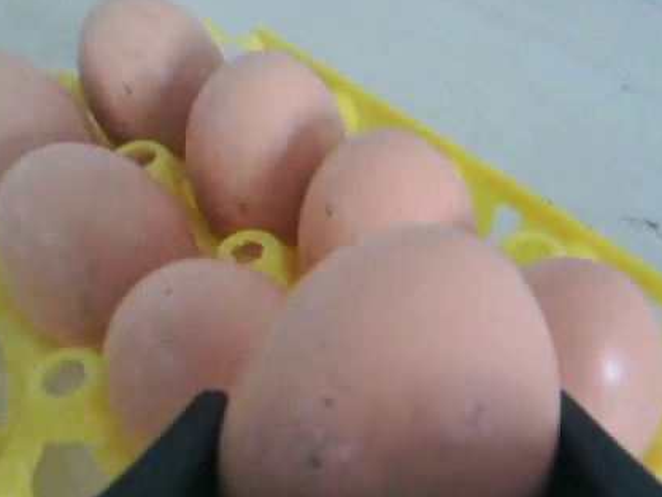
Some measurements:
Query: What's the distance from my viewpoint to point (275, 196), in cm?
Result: roughly 18.9 cm
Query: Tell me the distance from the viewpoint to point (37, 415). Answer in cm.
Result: roughly 16.2 cm
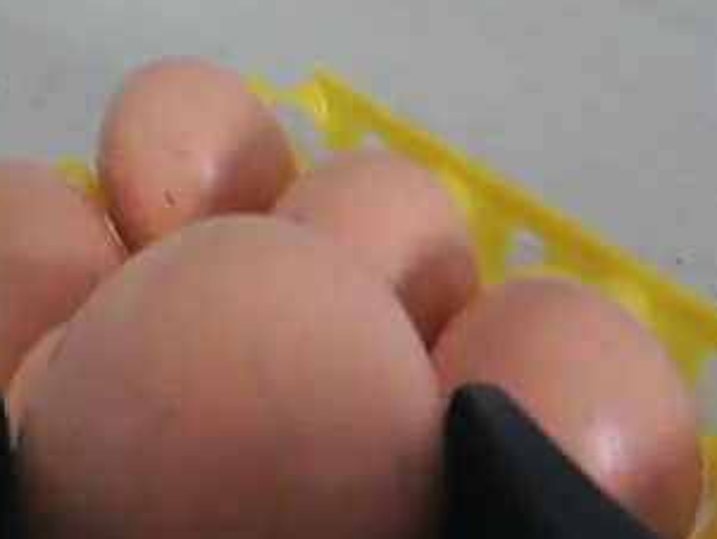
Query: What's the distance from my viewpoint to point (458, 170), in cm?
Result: roughly 29.6 cm
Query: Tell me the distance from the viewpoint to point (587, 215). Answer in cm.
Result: roughly 30.0 cm
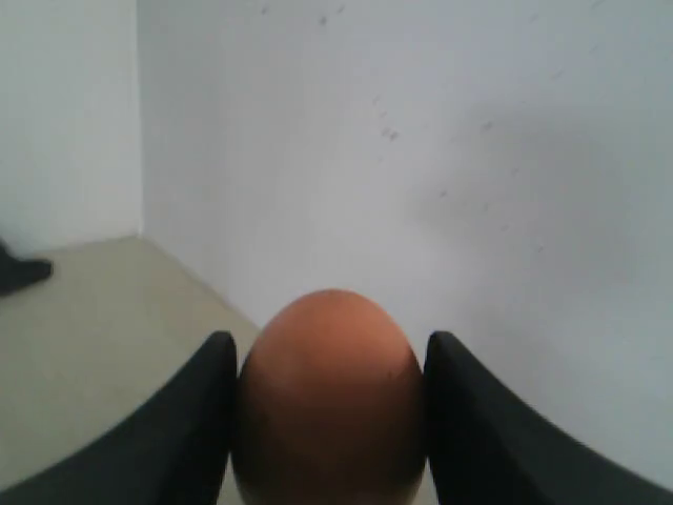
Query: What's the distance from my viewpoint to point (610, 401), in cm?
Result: roughly 36.8 cm
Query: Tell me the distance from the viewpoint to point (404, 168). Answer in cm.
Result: roughly 46.0 cm
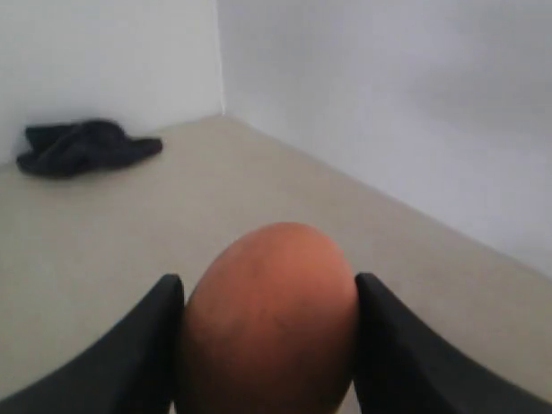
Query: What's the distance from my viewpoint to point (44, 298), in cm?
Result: roughly 43.6 cm
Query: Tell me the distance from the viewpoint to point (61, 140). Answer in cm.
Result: roughly 65.0 cm
